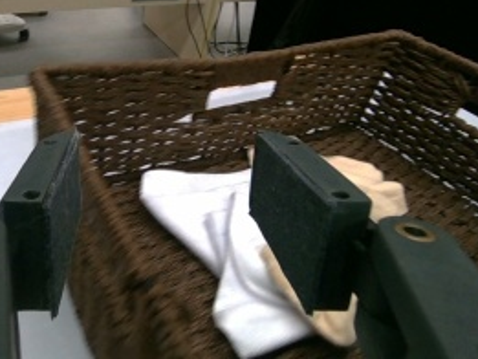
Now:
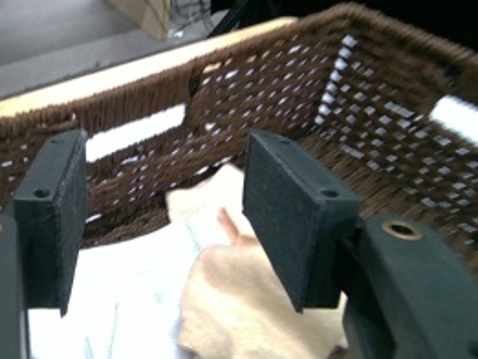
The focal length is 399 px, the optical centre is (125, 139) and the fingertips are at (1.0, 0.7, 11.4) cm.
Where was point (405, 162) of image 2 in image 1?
[431, 152]
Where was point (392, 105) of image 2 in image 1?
[426, 107]
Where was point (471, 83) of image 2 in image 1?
out of view
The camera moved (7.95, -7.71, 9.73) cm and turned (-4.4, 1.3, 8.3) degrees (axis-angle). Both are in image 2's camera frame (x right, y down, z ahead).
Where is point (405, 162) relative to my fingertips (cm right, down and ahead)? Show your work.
In image 1: (431, 152)
Lens distortion: small
Without the rotation = (431, 152) rotated by (4.4, -1.3, -8.3) degrees = (415, 78)
Disparity in y = 78 - 162 = -84 px
Pixels from centre = 78 - 139 = -61 px
Depth = (focal length · move down - pixels from centre · move ahead) / disparity = (399 · (-7.71) - (-61) · 9.73) / (-84) = (-3076.29 - (-593.53)) / (-84) = -2482.76 / (-84) = 29.6 cm
Right of the camera ≈ 21.1 cm
Down from the camera ≈ 1.7 cm
From the fingertips = (right, down, depth) - fingertips = (21.1, 1.7, 29.6) - (1.0, 0.7, 11.4) = (20.1, 1.0, 18.2) cm
Would closing now pinch that exact spot? no
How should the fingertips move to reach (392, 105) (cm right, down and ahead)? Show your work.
In image 1: (426, 107)
Lens distortion: small
Without the rotation = (426, 107) rotated by (4.4, -1.3, -8.3) degrees = (406, 34)
Disparity in y = 34 - 105 = -71 px
Pixels from centre = 34 - 139 = -105 px
Depth = (focal length · move down - pixels from centre · move ahead) / disparity = (399 · (-7.71) - (-105) · 9.73) / (-71) = (-3076.29 - (-1021.65)) / (-71) = -2054.64 / (-71) = 28.9 cm
Right of the camera ≈ 19.6 cm
Down from the camera ≈ -2.5 cm
From the fingertips = (right, down, depth) - fingertips = (19.6, -2.5, 28.9) - (1.0, 0.7, 11.4) = (18.6, -3.2, 17.5) cm
Would closing now pinch that exact spot? no
